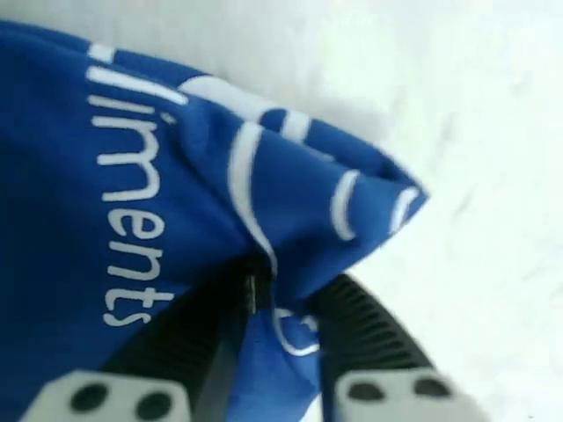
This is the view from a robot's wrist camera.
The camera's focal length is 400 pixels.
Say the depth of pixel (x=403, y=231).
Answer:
12.1 cm
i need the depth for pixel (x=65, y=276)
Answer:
11.0 cm
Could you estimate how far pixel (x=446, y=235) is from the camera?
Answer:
12.1 cm
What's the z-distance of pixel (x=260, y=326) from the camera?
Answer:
12.5 cm
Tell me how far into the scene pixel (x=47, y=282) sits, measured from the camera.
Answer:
11.0 cm
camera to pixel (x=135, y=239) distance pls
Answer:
10.9 cm
